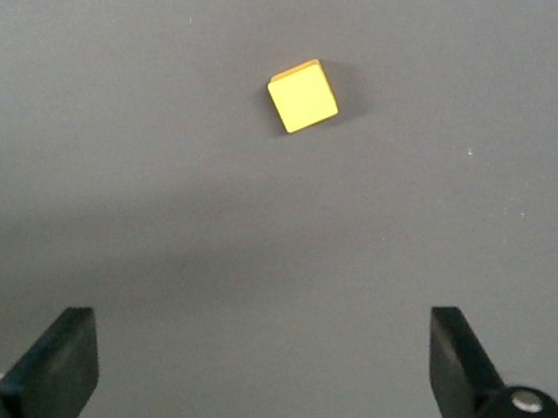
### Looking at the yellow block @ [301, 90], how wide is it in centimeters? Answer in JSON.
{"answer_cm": 5}

